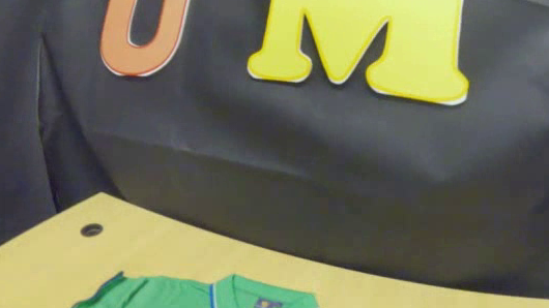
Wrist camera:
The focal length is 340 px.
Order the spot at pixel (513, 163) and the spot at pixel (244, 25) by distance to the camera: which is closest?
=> Going with the spot at pixel (513, 163).
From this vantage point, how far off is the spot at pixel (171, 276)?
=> 21.4 inches, roughly.
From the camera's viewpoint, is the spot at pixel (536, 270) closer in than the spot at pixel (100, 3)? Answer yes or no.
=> Yes
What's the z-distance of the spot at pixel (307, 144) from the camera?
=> The spot at pixel (307, 144) sits about 21.1 inches away.
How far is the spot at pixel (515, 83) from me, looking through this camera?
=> 14.3 inches or so.
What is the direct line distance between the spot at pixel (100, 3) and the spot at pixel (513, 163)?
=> Best guess: 37.7 inches.
